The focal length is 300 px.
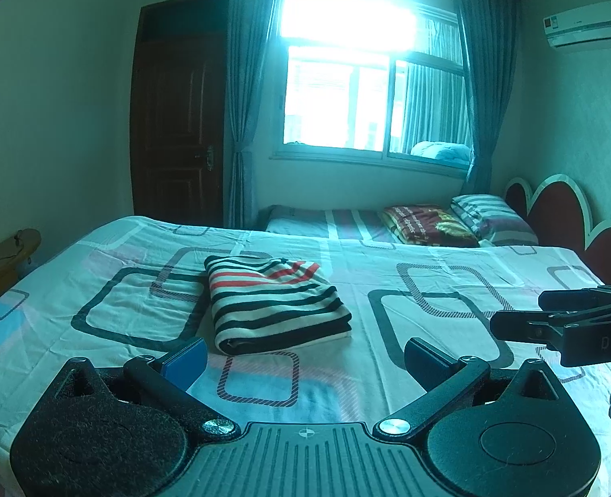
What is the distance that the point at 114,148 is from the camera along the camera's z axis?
1982 millimetres

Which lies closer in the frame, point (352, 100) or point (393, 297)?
point (393, 297)

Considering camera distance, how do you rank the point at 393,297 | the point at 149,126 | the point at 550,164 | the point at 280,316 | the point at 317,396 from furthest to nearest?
the point at 149,126, the point at 550,164, the point at 393,297, the point at 280,316, the point at 317,396

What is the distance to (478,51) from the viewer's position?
1774 mm

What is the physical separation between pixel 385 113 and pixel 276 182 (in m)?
1.060

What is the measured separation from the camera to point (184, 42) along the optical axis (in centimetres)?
187.6

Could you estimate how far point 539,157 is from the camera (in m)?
1.809

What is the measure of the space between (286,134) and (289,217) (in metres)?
0.756

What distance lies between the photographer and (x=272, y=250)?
838 mm

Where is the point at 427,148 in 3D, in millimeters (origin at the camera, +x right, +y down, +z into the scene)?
(1220, -1017, 2727)

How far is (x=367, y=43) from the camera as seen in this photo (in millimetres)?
1972

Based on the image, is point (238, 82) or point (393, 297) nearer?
point (393, 297)

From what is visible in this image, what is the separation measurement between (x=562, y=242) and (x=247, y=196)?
2339 millimetres

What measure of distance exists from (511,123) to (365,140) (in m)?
1.358

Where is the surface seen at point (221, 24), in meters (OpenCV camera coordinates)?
(-0.663, -1.799, 1.836)

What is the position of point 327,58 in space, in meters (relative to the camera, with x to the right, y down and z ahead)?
(0.171, -1.544, 2.079)

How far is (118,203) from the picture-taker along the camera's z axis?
2.142m

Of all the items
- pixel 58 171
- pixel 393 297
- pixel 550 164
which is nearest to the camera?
pixel 393 297

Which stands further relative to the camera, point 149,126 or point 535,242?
point 149,126

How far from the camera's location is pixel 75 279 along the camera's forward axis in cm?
55.2

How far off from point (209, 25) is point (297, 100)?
1004mm

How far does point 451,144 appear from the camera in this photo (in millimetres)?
2581

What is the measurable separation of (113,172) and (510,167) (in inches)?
133.05
